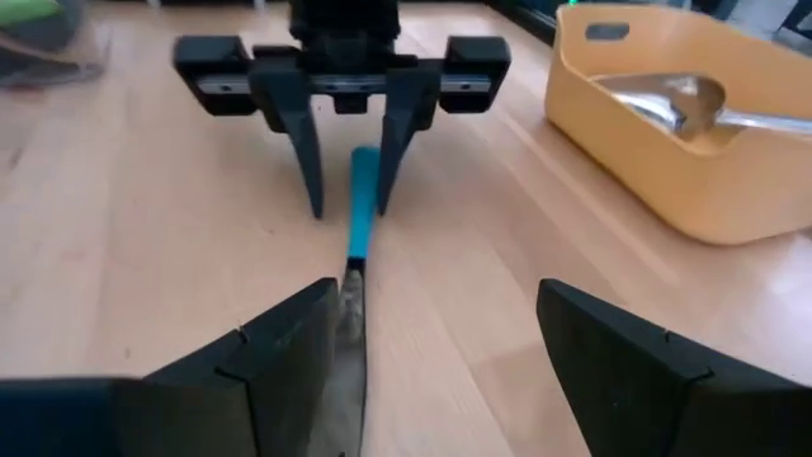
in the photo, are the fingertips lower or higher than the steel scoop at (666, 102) lower
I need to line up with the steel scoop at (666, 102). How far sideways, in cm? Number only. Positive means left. -17.9
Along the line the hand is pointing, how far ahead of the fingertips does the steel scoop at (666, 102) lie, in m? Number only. 0.211
